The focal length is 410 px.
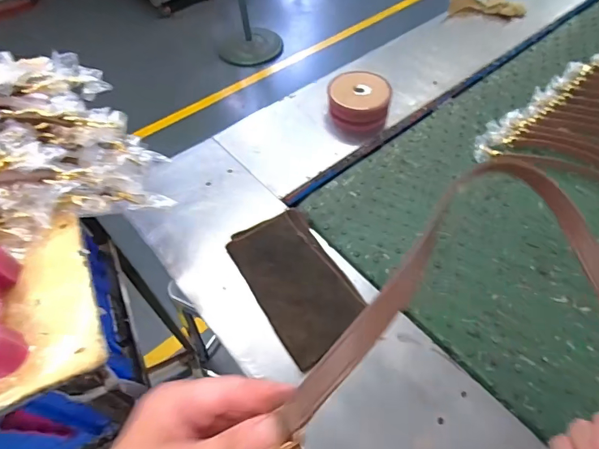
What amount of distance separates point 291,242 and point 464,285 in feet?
0.885

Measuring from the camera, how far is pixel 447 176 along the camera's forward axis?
2.424 ft

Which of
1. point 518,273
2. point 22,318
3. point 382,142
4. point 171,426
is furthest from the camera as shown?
point 382,142

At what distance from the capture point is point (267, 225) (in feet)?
2.150

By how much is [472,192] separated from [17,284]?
2.120ft

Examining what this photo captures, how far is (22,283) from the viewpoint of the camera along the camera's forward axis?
38.1 cm

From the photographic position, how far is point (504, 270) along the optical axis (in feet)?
2.015

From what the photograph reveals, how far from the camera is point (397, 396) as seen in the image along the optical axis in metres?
0.500

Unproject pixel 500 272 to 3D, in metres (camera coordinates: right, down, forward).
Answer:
(0.312, 0.074, 0.613)

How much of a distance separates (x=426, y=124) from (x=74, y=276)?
677 mm

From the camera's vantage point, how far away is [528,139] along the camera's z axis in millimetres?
759

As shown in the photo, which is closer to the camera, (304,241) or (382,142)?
(304,241)

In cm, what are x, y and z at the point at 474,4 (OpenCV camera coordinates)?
(44.6, -56.0, 101.4)

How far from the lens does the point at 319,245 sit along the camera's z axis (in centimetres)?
64.1

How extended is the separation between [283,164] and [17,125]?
0.402 metres

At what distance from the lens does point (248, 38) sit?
95.25 inches

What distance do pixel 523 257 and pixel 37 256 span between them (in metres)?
0.631

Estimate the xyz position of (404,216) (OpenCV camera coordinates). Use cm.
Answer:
(18.0, -1.4, 69.1)

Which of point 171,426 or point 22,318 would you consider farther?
point 22,318

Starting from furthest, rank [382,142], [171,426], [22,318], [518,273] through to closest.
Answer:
1. [382,142]
2. [518,273]
3. [22,318]
4. [171,426]

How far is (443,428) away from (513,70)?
31.30 inches

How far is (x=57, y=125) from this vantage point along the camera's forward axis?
0.463 metres
